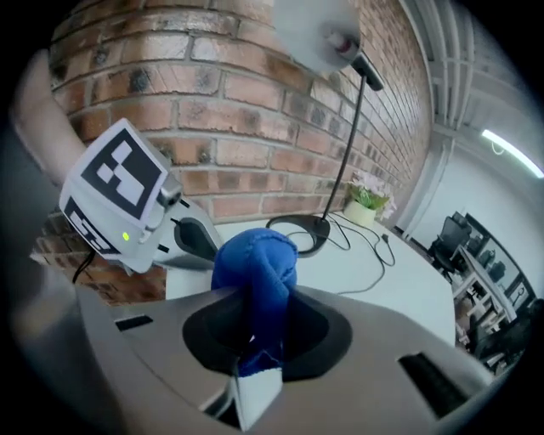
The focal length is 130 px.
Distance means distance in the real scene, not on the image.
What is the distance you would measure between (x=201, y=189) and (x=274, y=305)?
0.242 meters

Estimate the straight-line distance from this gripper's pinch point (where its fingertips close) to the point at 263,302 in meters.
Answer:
0.028

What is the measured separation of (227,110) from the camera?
0.180 m

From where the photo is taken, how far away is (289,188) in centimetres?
34.1

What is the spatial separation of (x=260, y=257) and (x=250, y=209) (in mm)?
238

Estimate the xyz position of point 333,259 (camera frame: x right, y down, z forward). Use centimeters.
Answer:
(14.5, 10.0, 27.0)

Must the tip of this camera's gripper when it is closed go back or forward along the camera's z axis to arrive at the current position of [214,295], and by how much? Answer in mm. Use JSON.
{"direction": "back", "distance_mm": 36}

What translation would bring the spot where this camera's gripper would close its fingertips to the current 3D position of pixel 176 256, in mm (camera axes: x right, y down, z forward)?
(-91, -11, 6)

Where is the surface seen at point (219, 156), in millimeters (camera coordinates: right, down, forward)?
(-96, -112, 221)

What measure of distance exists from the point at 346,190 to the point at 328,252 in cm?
32.8

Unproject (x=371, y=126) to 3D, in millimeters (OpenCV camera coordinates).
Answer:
(388, -346, 355)

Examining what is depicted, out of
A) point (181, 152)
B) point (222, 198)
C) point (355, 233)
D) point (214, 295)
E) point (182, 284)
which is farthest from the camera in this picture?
point (355, 233)

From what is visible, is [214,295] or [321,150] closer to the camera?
[214,295]

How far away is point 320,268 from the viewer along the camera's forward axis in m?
0.243

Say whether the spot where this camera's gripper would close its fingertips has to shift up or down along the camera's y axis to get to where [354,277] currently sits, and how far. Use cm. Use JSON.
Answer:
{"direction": "down", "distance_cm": 7.9}

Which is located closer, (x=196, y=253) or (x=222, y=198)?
(x=196, y=253)

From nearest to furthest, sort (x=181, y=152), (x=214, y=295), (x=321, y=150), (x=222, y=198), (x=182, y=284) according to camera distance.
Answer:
1. (x=214, y=295)
2. (x=182, y=284)
3. (x=181, y=152)
4. (x=222, y=198)
5. (x=321, y=150)

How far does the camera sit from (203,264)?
0.460ft

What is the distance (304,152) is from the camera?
0.300m

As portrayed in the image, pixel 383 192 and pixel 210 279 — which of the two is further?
pixel 383 192

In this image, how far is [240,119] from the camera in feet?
0.652

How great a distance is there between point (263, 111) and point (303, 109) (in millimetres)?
96

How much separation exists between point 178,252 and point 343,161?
0.365 m

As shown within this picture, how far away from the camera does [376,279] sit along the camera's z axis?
0.233 m

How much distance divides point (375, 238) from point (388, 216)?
11.8 centimetres

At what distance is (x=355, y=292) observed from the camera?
0.200 meters

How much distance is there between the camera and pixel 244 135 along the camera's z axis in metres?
0.219
